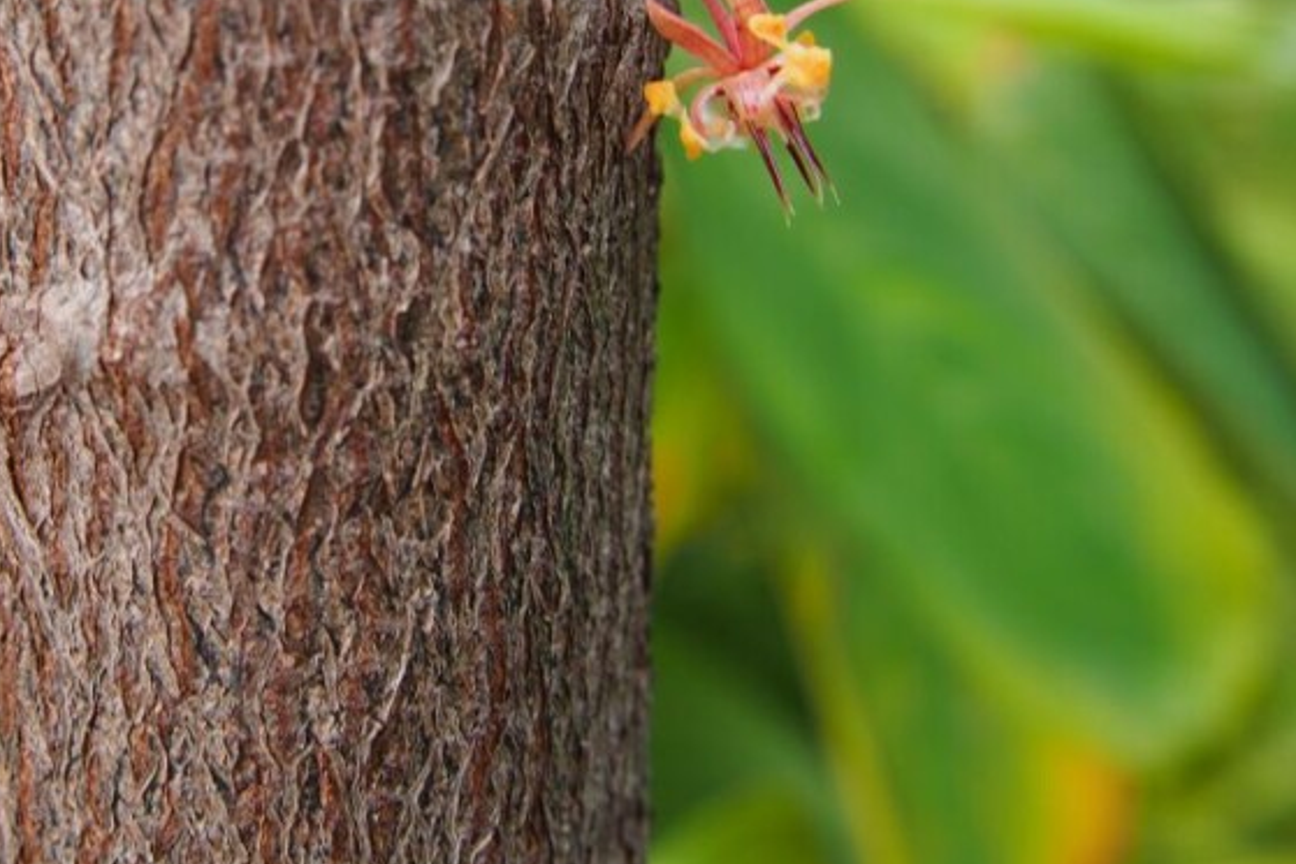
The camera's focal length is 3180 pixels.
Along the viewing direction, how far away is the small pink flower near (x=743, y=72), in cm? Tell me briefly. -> About 20 cm.
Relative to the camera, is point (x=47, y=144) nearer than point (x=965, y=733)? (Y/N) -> Y.
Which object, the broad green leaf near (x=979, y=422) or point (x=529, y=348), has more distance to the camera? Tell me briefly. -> The broad green leaf near (x=979, y=422), I'd say.
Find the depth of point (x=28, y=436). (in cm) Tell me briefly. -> 20 cm, roughly.
